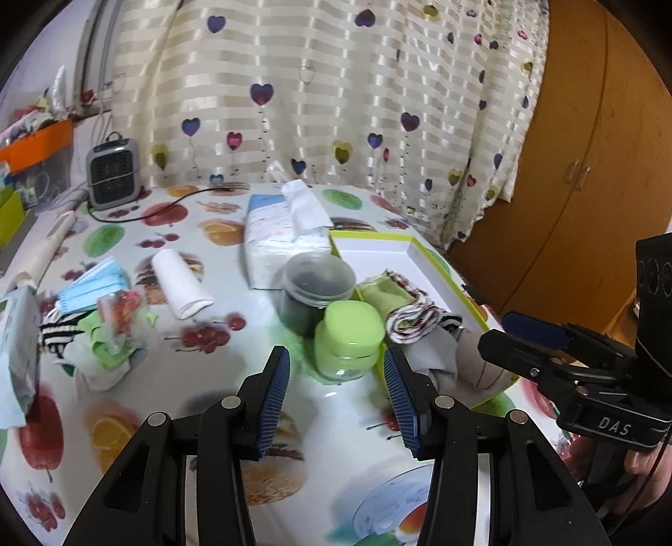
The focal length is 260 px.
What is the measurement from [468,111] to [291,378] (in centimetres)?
96.3

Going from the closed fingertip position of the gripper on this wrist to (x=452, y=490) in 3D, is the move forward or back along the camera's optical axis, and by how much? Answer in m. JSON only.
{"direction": "back", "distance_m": 0.090}

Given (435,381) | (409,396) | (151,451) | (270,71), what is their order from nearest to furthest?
(151,451) < (409,396) < (435,381) < (270,71)

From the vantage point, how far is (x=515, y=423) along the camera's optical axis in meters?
0.058

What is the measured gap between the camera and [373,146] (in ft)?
2.101

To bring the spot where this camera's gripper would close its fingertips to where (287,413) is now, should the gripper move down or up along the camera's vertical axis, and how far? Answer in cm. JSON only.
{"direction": "down", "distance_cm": 6.9}

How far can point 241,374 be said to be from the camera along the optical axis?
0.206 metres

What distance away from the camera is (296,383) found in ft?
0.700

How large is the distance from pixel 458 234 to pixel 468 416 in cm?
107.2

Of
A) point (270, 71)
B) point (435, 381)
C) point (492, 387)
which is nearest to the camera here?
point (435, 381)

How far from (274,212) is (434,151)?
72.4cm

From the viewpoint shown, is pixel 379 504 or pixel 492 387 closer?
pixel 379 504

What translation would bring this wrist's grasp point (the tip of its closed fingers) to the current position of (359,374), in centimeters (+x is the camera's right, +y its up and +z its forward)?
(2.2, -4.3, 8.7)

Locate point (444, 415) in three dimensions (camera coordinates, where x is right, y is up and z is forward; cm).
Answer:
(3.4, -4.0, 6.8)

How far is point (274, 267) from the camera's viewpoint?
267mm

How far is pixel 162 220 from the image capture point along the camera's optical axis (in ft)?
1.160

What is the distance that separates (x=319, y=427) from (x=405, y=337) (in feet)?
0.343

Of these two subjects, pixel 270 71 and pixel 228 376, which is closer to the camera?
pixel 228 376

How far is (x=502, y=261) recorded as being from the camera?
2.954 ft

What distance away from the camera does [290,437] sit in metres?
0.175

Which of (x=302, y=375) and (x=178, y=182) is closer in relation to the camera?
(x=302, y=375)

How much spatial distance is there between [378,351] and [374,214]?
36.6 cm

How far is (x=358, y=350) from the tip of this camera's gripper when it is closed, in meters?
0.066

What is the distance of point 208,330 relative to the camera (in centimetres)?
23.0

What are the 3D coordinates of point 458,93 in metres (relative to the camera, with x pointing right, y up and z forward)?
(0.408, 0.635, 0.610)

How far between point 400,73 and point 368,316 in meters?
0.745

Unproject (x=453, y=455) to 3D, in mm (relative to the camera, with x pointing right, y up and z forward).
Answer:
(31, -44, 52)
